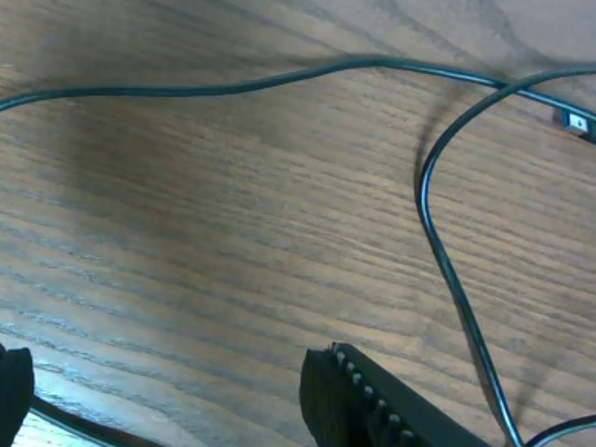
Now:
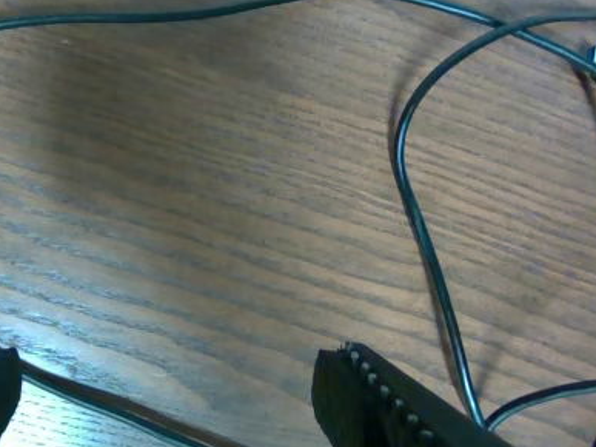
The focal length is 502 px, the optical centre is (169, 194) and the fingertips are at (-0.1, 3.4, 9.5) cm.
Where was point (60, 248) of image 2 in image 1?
[66, 298]
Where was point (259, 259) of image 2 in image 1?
[255, 306]
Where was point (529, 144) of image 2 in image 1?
[510, 191]
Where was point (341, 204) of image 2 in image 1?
[332, 252]
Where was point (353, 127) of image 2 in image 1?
[342, 179]
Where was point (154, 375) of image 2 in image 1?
[156, 419]
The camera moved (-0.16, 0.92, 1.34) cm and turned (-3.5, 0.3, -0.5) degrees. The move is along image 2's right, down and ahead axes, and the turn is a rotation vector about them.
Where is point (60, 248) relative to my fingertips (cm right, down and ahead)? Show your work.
Same point in image 1: (66, 298)
Lens distortion: small
Without the rotation = (66, 298) rotated by (3.5, -0.3, 0.5) degrees = (64, 266)
Parallax in y = 266 − 248 = 18 px
Pixels from centre = 266 − 194 = 72 px
Depth = (focal length × move down − pixels from centre × move ahead) / parallax = (502 × 0.92 − 72 × 1.34) / 18 = (461.84 − 96.48) / 18 = 365.36 / 18 = 20.3 cm
Right of the camera = (x − centre x) × depth / focal length = (60 − 169) × 20.3 / 502 = -4.4 cm
Down from the camera = (y − centre y) × depth / focal length = (248 − 194) × 20.3 / 502 = 2.2 cm
From the fingertips = (right, down, depth) − fingertips = (-4.4, 2.2, 20.3) − (-0.1, 3.4, 9.5) = (-4.3, -1.2, 10.8) cm
Is that point where the fingertips would close? no
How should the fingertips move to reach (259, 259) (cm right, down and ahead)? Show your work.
Same point in image 1: (255, 306)
Lens distortion: small
Without the rotation = (255, 306) rotated by (3.5, -0.3, 0.5) degrees = (250, 275)
Parallax in y = 275 − 259 = 16 px
Pixels from centre = 275 − 194 = 81 px
Depth = (focal length × move down − pixels from centre × move ahead) / parallax = (502 × 0.92 − 81 × 1.34) / 16 = (461.84 − 108.54) / 16 = 353.3 / 16 = 22.1 cm
Right of the camera = (x − centre x) × depth / focal length = (259 − 169) × 22.1 / 502 = 4.0 cm
Down from the camera = (y − centre y) × depth / focal length = (259 − 194) × 22.1 / 502 = 2.9 cm
From the fingertips = (right, down, depth) − fingertips = (4.0, 2.9, 22.1) − (-0.1, 3.4, 9.5) = (4.1, -0.5, 12.6) cm
Is that point where the fingertips would close? no
